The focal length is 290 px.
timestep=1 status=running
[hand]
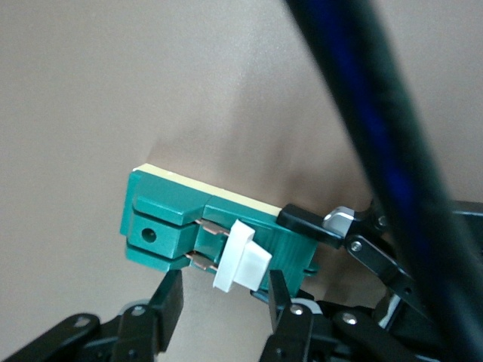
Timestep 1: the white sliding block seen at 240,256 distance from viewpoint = 15 centimeters
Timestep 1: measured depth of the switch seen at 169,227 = 15 centimeters
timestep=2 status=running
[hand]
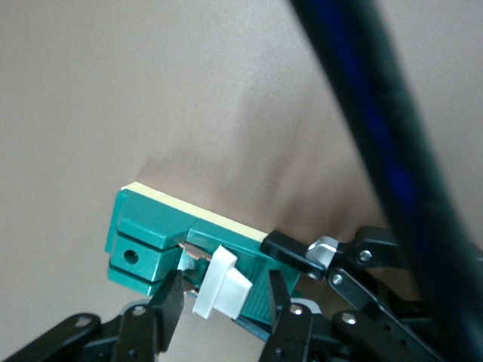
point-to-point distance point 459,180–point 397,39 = 8 centimeters
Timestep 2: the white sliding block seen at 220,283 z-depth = 15 centimeters
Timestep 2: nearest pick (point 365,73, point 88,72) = Point 365,73
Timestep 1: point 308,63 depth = 16 centimeters
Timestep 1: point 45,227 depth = 23 centimeters
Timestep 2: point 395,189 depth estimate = 17 centimeters
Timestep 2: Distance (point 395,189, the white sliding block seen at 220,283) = 11 centimeters
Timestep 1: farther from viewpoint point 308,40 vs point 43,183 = Point 43,183
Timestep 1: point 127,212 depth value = 18 centimeters
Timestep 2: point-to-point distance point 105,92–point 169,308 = 14 centimeters
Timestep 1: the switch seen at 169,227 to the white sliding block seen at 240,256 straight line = 4 centimeters
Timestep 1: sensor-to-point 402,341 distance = 15 centimeters
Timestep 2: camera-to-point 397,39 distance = 15 centimeters
